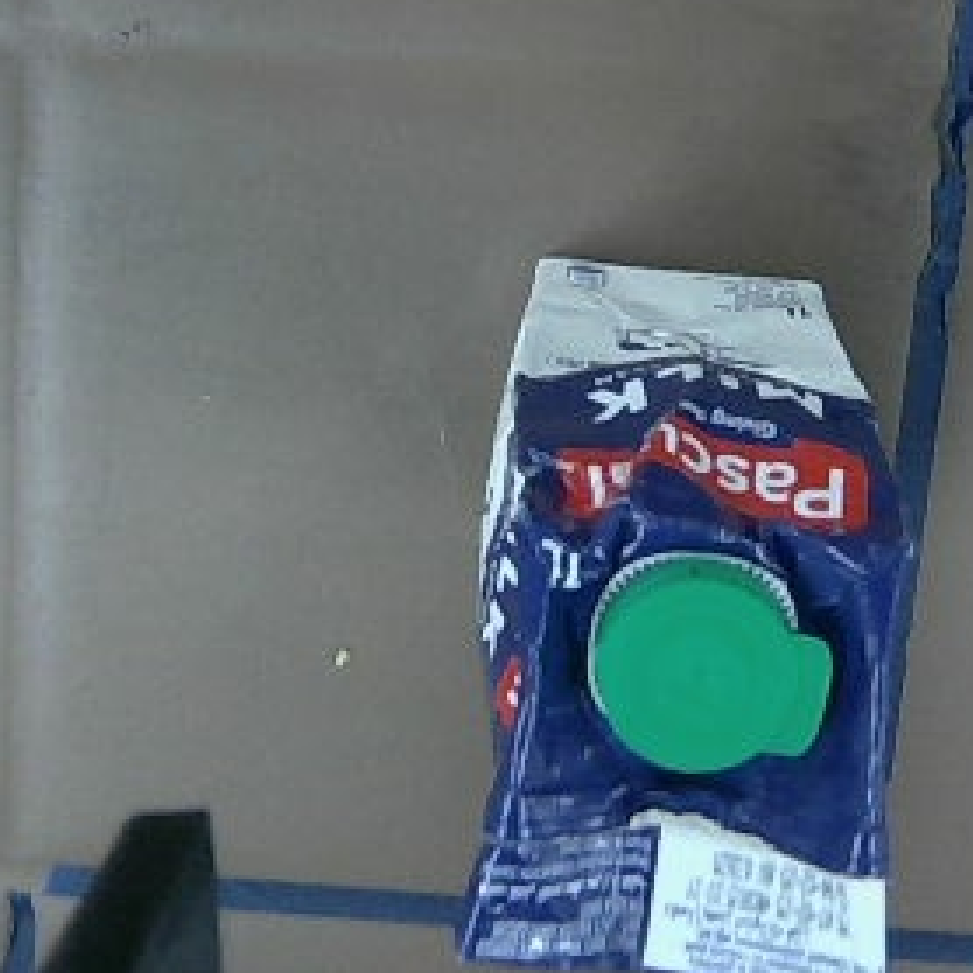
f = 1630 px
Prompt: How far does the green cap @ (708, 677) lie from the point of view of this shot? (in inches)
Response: Around 9.5 in

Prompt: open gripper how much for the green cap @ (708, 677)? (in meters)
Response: Around 0.036 m

